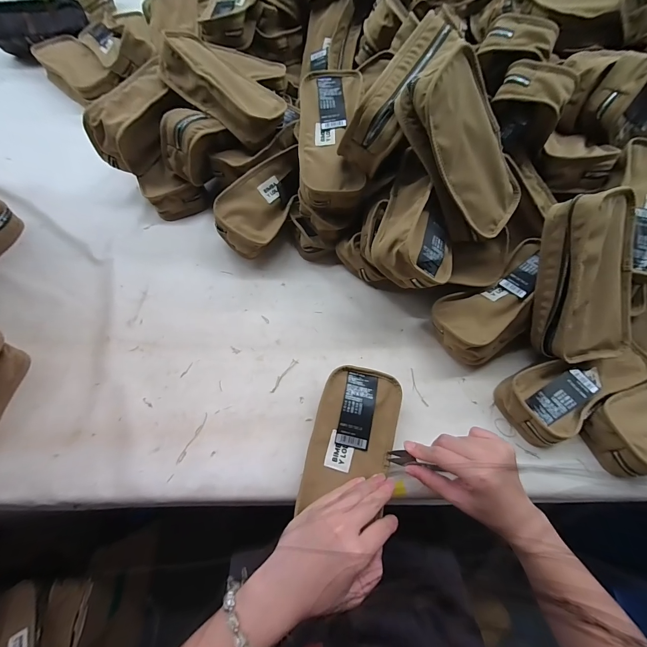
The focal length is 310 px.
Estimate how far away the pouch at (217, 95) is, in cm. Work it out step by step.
Edge pixels: (160, 67), (287, 108)
Physical size: about 20.1 cm
Size in the image = sqrt((287 - 160)^2 + (108 - 67)^2) = 133 px
Depth = focal length * physical size / size in the image = 310 * 20.1 / 133 = 46.8 cm
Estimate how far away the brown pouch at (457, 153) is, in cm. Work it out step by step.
Edge pixels: (431, 61), (491, 239)
Physical size: about 21.0 cm
Size in the image = sqrt((491 - 431)^2 + (239 - 61)^2) = 188 px
Depth = focal length * physical size / size in the image = 310 * 21.0 / 188 = 34.6 cm
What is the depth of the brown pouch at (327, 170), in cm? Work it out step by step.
Edge pixels: (333, 71), (332, 241)
Physical size: about 23.9 cm
Size in the image = sqrt((333 - 332)^2 + (241 - 71)^2) = 170 px
Depth = focal length * physical size / size in the image = 310 * 23.9 / 170 = 43.6 cm
